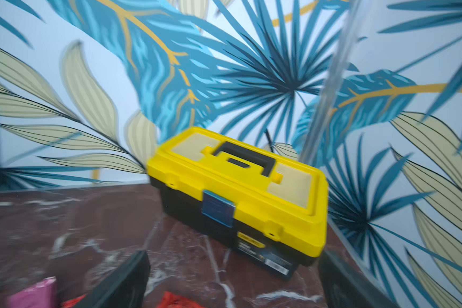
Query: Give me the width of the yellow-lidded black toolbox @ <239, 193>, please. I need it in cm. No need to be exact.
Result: 22
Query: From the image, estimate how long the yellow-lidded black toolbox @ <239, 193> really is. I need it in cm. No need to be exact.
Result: 34
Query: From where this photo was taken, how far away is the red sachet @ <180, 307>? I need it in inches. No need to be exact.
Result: 12
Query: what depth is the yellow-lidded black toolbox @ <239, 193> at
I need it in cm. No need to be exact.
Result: 31
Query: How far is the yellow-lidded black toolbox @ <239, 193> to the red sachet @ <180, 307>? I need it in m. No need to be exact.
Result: 0.20
